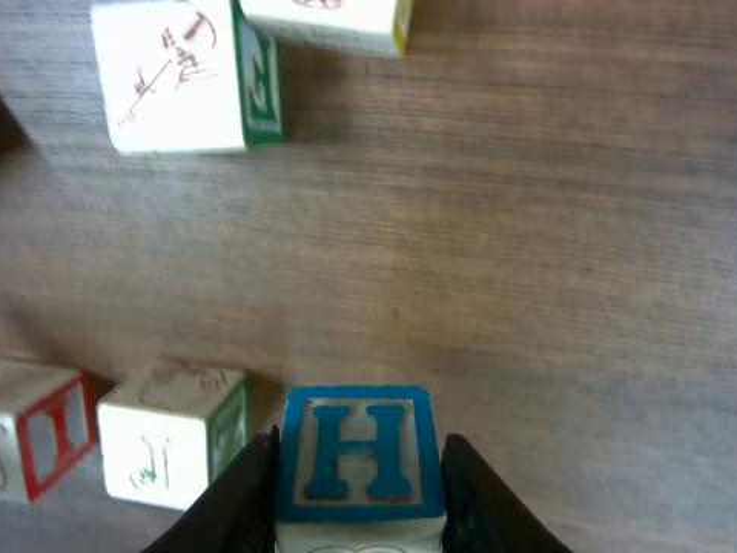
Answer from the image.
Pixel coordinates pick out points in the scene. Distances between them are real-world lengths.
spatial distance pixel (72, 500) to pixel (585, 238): 7.6 inches
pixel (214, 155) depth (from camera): 5.3 inches
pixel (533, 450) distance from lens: 5.7 inches
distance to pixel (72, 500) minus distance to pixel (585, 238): 2.0 inches
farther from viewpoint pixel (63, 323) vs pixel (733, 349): pixel (63, 323)
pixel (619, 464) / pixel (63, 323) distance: 6.9 inches
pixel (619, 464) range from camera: 5.6 inches
